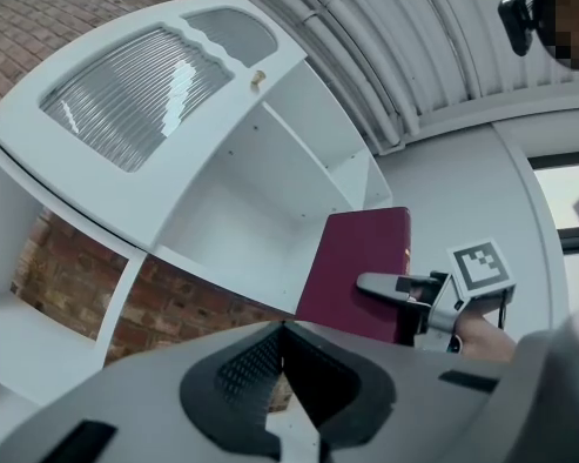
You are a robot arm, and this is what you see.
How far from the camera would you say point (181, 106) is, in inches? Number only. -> 7.5
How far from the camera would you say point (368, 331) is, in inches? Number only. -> 7.8
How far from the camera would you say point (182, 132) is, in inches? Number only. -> 7.3
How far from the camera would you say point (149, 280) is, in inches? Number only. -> 15.0
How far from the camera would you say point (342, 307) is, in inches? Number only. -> 9.6
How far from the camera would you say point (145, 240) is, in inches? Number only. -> 6.1
